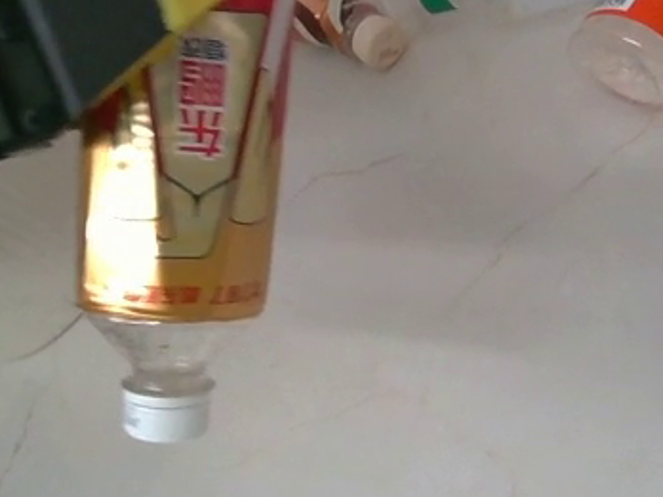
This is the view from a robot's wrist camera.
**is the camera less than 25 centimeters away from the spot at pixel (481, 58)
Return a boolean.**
false

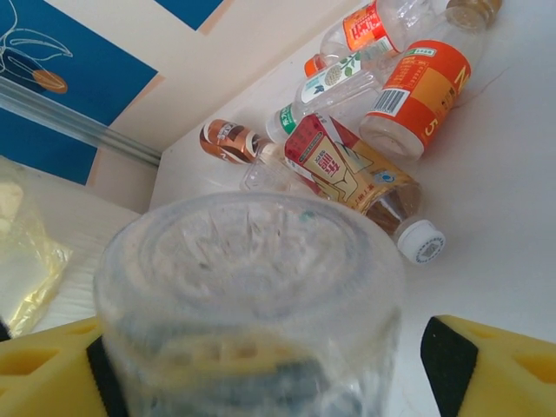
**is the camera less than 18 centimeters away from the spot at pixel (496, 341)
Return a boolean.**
true

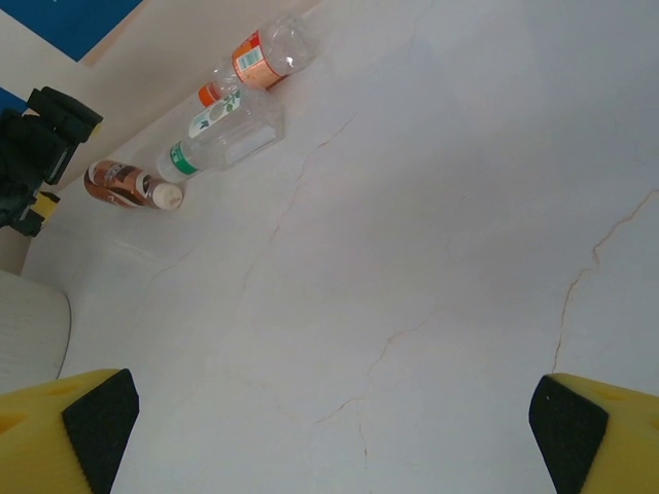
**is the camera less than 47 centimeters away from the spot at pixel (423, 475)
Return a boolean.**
true

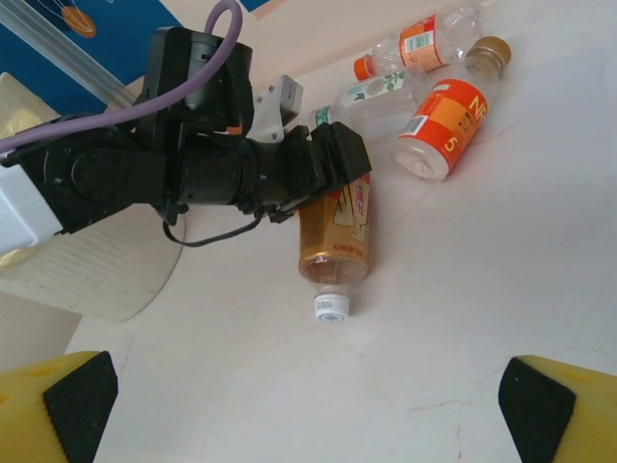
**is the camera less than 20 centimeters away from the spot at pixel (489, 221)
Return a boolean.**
false

